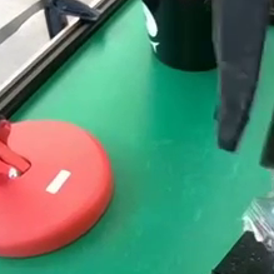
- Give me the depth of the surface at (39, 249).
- 379 millimetres
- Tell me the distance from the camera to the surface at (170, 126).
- 481 millimetres
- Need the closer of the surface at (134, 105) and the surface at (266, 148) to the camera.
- The surface at (266, 148)
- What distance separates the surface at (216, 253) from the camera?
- 366 millimetres
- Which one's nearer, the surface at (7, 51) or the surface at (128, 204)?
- The surface at (128, 204)
